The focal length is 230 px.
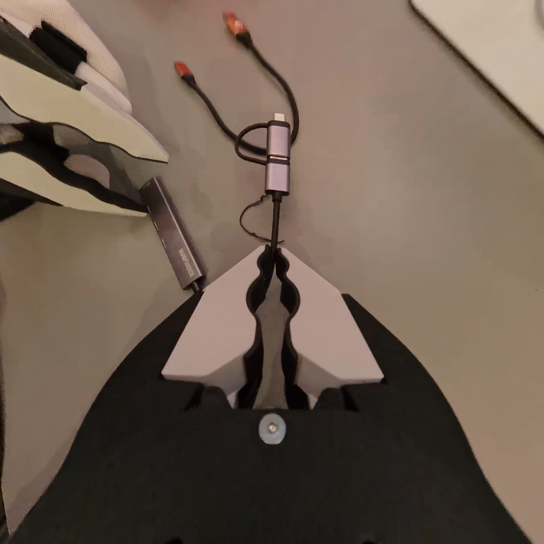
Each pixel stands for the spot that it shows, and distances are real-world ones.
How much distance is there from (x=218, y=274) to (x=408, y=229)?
0.144 metres

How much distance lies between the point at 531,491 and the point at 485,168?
19.1 centimetres

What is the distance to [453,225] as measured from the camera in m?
0.153

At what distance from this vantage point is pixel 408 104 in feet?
0.565

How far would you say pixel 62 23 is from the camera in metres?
0.136

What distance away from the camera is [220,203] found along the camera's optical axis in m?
0.195

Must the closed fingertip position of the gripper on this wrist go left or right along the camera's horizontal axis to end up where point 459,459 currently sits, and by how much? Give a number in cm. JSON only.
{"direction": "right", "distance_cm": 4.0}

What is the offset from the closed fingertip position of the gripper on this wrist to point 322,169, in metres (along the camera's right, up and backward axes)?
(0.040, 0.065, -0.027)

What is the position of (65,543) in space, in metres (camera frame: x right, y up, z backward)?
(-0.032, -0.043, -0.036)

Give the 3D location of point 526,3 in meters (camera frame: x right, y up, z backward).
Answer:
(0.178, 0.188, -0.160)

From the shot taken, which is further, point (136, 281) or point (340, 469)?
point (136, 281)

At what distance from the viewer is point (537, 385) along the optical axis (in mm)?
130

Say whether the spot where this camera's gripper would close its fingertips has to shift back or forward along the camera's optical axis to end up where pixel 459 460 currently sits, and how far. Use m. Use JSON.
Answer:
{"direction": "back", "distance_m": 0.104}

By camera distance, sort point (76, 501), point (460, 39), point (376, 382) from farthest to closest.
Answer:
point (460, 39)
point (376, 382)
point (76, 501)

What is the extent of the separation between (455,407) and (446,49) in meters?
0.252

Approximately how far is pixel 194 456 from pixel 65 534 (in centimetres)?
2.1

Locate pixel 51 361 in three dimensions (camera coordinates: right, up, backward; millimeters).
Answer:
(-200, -81, -207)

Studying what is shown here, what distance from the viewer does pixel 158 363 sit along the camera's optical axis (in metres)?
0.067

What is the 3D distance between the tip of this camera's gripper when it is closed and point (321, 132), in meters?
0.110

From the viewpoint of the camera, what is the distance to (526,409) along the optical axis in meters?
0.130

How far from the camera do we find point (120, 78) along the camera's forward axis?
0.539 feet

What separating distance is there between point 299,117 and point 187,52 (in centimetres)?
14.5

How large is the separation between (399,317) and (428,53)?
0.663 ft

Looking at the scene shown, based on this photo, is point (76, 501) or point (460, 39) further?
point (460, 39)

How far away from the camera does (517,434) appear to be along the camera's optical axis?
129 mm

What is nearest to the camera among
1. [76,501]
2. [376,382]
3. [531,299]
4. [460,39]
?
[76,501]

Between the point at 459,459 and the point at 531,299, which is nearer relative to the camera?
the point at 459,459
